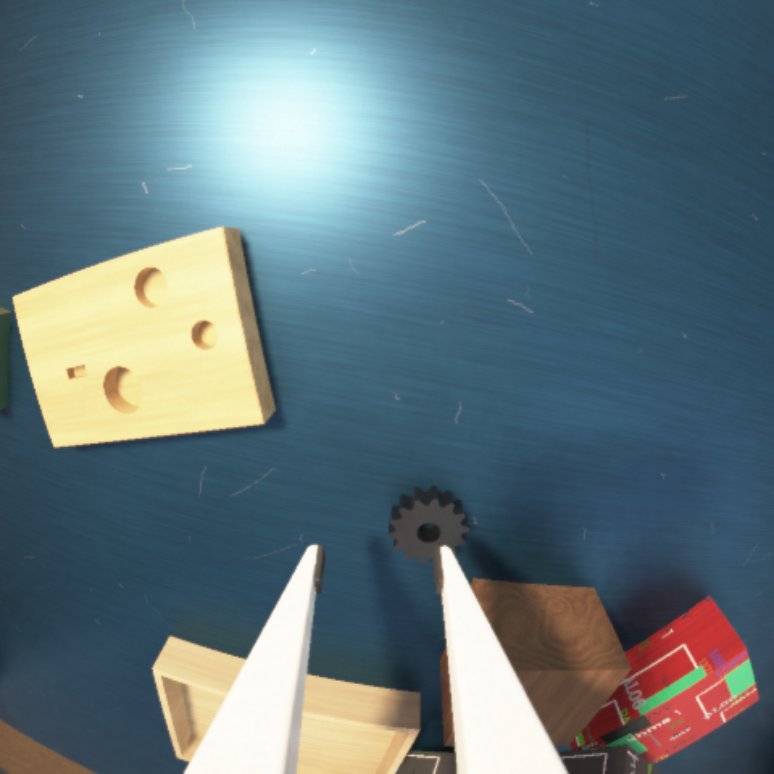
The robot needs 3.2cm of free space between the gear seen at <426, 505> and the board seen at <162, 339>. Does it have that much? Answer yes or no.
Yes
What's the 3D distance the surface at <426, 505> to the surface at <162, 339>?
11.4cm
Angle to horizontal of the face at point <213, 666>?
90 deg
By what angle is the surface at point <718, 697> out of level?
0 deg
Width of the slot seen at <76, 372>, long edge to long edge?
0.5cm
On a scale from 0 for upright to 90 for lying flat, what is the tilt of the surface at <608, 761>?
0 deg
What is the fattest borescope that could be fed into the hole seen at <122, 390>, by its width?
1.9cm
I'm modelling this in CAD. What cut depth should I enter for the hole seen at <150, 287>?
0.6cm
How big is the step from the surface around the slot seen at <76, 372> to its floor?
0.4cm
